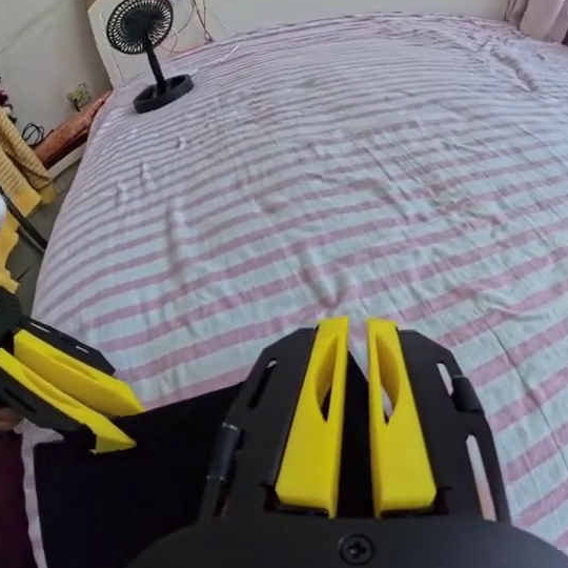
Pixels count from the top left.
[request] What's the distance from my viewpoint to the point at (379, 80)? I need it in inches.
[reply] 28.2 inches
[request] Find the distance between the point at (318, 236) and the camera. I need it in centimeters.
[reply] 40.6 centimeters
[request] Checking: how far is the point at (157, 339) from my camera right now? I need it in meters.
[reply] 0.376 meters
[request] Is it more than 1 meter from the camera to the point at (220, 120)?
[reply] no
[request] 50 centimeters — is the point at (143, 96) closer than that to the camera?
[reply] no
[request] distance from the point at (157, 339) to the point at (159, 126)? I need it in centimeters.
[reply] 73.7 centimeters
